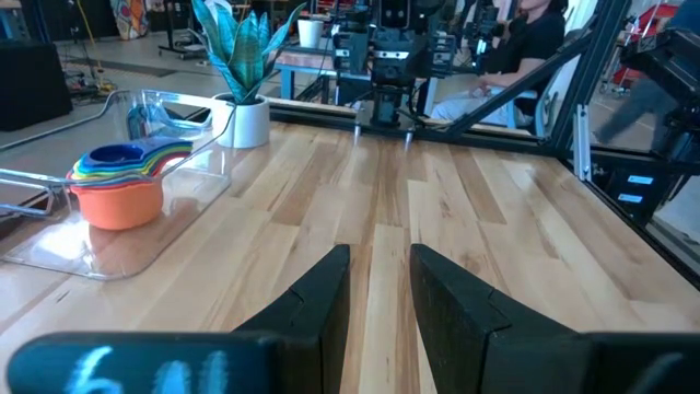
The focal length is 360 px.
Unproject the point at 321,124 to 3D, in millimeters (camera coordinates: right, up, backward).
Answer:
(-66, 161, -755)

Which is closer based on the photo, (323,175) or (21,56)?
(323,175)

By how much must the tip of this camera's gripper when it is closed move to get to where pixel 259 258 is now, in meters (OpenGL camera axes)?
(-0.105, -0.041, -0.253)

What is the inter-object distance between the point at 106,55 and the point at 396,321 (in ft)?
18.334

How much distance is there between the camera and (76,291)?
0.985 feet

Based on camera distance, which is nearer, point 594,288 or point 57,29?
point 594,288

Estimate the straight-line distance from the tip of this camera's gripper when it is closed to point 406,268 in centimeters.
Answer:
27.2

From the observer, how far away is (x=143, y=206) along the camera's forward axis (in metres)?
0.374

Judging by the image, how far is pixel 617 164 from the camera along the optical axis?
0.735 meters

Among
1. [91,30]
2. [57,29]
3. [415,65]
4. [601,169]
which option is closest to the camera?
[415,65]

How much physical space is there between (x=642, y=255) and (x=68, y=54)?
5.135 m

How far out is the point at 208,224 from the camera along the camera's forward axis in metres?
0.406

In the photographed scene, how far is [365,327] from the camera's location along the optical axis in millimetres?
298

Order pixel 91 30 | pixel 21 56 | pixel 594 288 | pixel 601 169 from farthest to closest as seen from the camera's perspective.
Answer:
pixel 91 30, pixel 21 56, pixel 601 169, pixel 594 288

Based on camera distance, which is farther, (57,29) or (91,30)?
(91,30)

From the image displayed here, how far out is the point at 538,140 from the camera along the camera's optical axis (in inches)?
29.96

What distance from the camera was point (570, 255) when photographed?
424 mm

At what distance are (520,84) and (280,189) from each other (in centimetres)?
51.2

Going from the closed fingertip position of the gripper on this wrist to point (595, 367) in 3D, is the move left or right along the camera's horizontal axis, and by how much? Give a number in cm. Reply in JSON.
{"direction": "right", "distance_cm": 1.6}

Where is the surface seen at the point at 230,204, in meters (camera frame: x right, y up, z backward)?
(-0.155, -0.005, -0.449)

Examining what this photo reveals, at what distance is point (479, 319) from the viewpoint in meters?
0.064

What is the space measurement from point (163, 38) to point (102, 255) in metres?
6.051

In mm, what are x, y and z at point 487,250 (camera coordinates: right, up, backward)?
(159, -59, -416)

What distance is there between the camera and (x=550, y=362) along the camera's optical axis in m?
0.045

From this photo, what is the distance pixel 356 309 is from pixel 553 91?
0.713 metres

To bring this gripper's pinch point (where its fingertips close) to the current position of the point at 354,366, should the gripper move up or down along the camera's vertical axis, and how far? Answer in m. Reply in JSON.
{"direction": "down", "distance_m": 0.106}

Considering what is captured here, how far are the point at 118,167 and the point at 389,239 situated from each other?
0.295 metres
